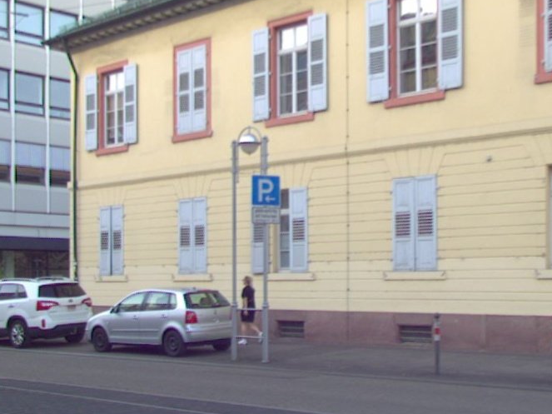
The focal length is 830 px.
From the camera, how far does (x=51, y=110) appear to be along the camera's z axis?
4064cm

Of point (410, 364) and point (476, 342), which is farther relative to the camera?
point (476, 342)

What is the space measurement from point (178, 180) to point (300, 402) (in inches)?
522

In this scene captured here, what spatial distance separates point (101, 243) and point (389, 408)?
54.8 feet

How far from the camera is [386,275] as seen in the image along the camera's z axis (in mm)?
18518

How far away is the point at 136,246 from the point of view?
79.5ft

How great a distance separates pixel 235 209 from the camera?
21753 mm

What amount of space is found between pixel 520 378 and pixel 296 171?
899 cm

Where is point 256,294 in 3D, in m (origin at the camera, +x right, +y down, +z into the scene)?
(-0.45, 2.06, 19.97)

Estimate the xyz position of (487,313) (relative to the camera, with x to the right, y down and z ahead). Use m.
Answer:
(4.35, 2.14, 16.92)

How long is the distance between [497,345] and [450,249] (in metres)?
2.20

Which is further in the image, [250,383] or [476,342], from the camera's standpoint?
[476,342]

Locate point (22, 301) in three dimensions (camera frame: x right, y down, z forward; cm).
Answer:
(-635, 230, 2075)

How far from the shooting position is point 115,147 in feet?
83.0

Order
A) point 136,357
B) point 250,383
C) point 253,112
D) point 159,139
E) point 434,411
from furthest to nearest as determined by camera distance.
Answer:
point 159,139 > point 253,112 > point 136,357 > point 250,383 > point 434,411

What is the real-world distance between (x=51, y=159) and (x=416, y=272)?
1043 inches

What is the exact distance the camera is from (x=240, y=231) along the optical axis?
2159 cm

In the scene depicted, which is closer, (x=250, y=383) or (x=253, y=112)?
(x=250, y=383)

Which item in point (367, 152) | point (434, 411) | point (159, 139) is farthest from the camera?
point (159, 139)

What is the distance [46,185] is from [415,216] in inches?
1018

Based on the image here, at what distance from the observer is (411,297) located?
18.1 metres

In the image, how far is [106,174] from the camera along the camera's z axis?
2533cm

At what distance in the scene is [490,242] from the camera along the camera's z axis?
668 inches
